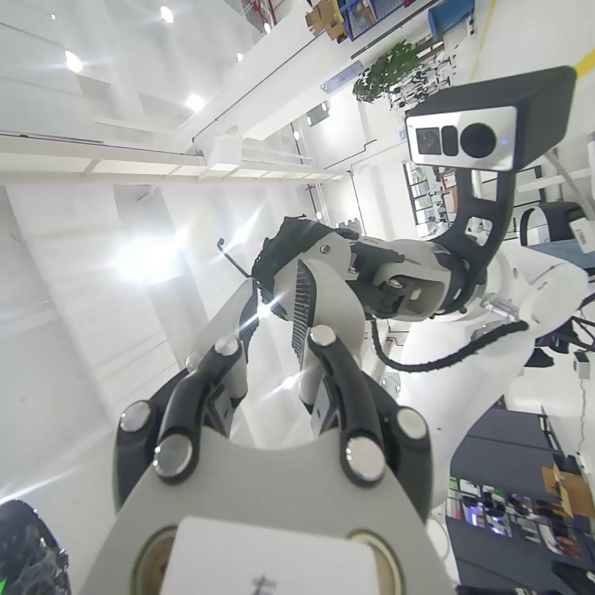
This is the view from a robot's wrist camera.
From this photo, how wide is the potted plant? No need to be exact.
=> Approx. 0.5 meters.
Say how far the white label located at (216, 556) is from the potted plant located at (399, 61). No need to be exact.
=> Approx. 6.1 meters.
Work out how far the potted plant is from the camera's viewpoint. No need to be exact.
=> Approx. 4.3 meters.
